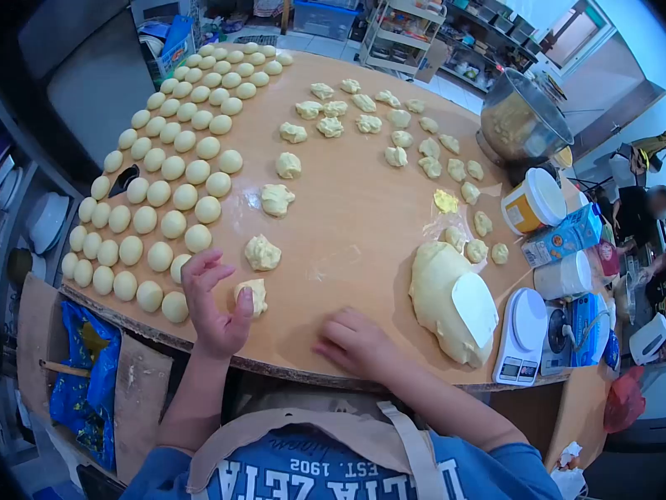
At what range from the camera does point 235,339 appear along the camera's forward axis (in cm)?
24.9

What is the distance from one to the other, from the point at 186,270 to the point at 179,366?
16.8 centimetres

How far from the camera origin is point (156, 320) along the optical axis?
0.300 metres

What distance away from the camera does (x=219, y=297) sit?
329mm

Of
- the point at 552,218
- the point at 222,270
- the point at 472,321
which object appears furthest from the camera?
the point at 552,218

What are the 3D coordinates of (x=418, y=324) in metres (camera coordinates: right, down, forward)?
(0.133, 0.115, 0.372)

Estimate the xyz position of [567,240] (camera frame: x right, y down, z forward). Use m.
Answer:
(0.472, -0.026, 0.354)

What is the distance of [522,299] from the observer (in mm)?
391

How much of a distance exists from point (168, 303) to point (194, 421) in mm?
163

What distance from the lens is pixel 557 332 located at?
405 millimetres

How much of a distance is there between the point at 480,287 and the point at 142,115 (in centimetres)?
72.7

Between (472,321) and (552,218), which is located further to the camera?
(552,218)

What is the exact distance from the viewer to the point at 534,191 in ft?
1.267

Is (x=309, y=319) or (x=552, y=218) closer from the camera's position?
(x=309, y=319)

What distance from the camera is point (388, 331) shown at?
14.20 inches

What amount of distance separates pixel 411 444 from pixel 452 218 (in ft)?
1.304

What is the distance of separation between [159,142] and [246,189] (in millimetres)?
227

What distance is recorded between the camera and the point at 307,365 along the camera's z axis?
0.323 meters

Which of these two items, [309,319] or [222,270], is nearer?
[222,270]

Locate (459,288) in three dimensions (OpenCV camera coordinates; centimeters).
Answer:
(18.1, 5.5, 33.2)

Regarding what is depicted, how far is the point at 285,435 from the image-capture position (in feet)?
0.622

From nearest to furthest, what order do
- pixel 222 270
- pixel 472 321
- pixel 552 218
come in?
pixel 222 270, pixel 472 321, pixel 552 218

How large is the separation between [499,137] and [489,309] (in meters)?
0.413
